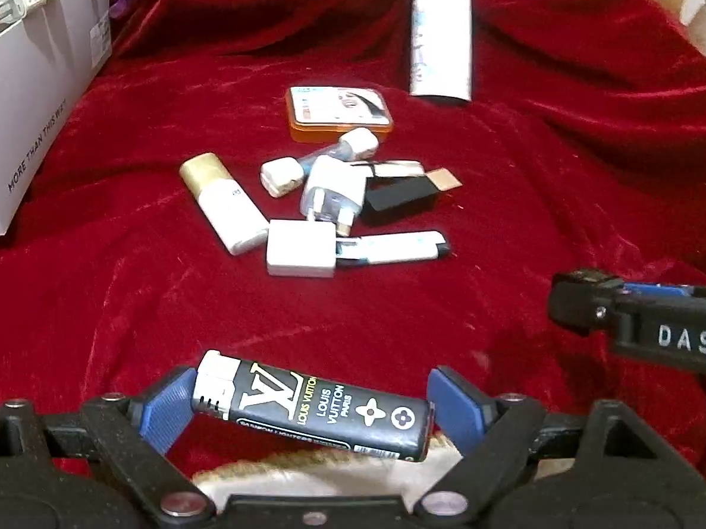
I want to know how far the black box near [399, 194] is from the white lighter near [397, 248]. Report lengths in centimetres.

About 4.3 centimetres.

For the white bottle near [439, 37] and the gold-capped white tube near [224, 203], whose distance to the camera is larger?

The white bottle.

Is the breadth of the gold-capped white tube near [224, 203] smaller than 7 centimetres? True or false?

True.

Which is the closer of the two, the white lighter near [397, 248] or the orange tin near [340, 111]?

The white lighter.

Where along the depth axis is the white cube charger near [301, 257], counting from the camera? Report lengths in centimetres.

About 26.1 centimetres.

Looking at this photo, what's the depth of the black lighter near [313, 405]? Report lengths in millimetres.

About 129 millimetres.

